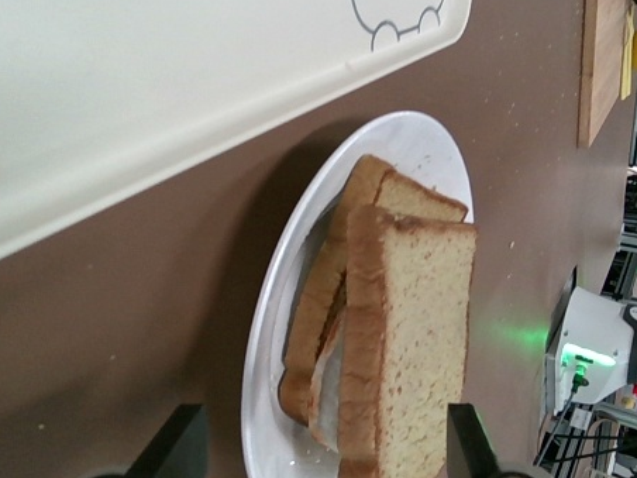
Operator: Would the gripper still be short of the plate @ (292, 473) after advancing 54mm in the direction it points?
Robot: yes
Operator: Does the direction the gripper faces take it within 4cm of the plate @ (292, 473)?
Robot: no
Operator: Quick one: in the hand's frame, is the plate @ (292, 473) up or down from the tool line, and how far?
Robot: down: 62mm
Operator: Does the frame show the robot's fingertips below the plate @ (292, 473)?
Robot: no
